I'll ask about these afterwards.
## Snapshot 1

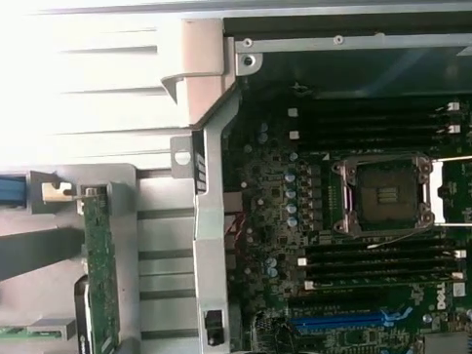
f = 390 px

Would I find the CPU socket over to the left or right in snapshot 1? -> right
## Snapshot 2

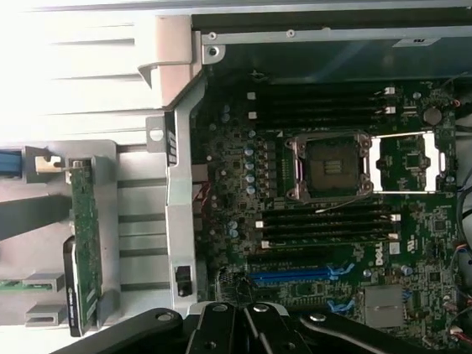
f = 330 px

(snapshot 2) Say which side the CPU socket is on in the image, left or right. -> right
